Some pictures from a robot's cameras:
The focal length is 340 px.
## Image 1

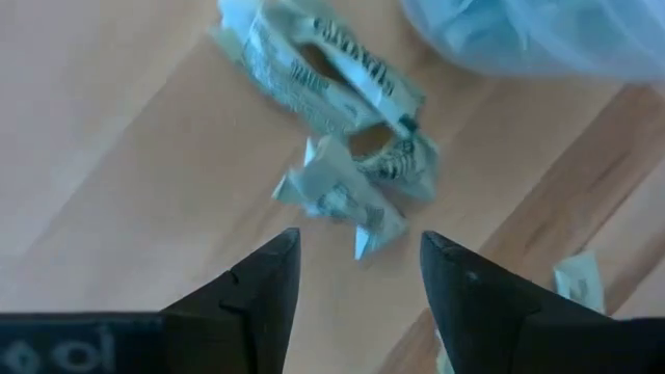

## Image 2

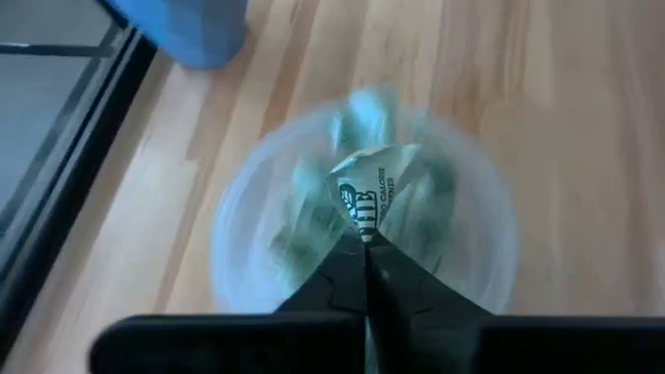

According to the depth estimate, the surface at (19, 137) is 152.9 cm from the camera.
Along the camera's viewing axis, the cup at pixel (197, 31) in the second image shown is 24.7 cm out.
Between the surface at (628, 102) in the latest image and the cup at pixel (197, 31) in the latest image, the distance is 29.5 cm.
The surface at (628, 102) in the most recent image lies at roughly 21.0 cm from the camera.
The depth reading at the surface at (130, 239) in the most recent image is 23.2 cm.
